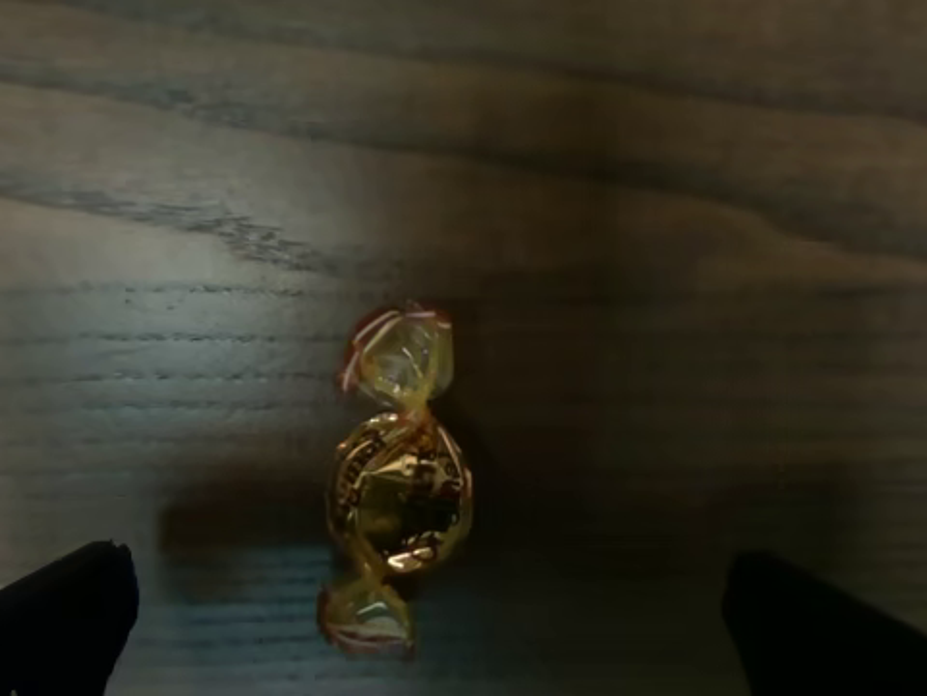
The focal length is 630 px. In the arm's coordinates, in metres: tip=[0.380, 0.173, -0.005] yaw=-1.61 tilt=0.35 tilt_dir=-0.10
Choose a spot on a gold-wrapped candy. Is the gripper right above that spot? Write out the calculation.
Gold-wrapped candy: pixel (398, 482)
Where the gripper would land: (438, 548)
Error right in the image ≈ -0.006 m
Error up in the image ≈ 0.012 m
Image right, in the arm's axes = (cos(yaw), sin(yaw)) = (cos(-1.61), sin(-1.61)) = (-0.039, -0.999)
Image up, in the arm's axes = (-sin(yaw), cos(yaw)) = (0.999, -0.039)
Move = error right · image right + error up · image up = -0.006 · (-0.039, -0.999) + 0.012 · (0.999, -0.039) = (0.012, 0.006) m
Target = tip + move = (0.380, 0.173) + (0.012, 0.006) = (0.392, 0.179) m
Distance to move = √(0.012² + 0.006²) = 0.013 m
Lined up (within 0.02 m)? 0.013 < 0.02, so yes
